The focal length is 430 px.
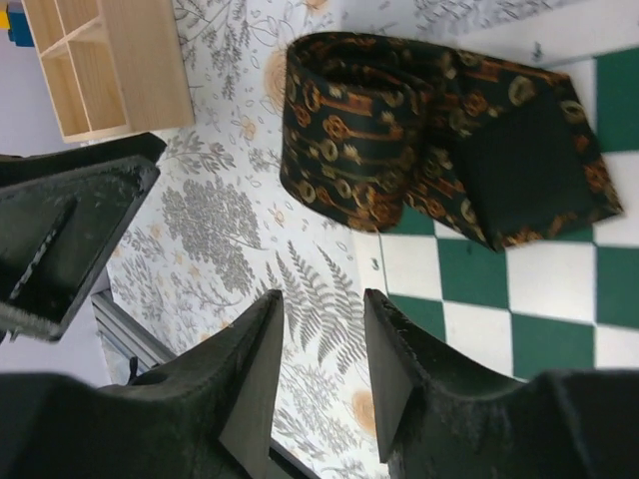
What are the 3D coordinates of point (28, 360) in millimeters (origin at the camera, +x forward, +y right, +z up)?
(669, -453, -189)

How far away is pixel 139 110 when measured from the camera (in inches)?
12.56

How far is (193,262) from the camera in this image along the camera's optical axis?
1.415ft

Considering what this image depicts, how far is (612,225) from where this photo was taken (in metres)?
0.171

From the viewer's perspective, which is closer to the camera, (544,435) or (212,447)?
(544,435)

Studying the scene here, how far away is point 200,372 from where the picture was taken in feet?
0.250

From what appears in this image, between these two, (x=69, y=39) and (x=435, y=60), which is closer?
(x=435, y=60)

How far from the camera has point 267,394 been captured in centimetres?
10.2

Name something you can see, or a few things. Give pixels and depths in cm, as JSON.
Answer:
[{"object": "coil", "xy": [357, 130], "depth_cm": 17.0}]

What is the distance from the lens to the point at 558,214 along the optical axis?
0.586 ft

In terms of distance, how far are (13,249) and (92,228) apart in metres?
0.031

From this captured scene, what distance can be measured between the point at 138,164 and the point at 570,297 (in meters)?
0.199

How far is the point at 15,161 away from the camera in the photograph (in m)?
0.234

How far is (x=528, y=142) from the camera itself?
0.179m

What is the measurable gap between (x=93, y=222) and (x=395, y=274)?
161 mm

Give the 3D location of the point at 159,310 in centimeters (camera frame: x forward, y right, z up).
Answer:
(53.1, -19.7, -8.8)

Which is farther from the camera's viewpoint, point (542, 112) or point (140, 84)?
point (140, 84)
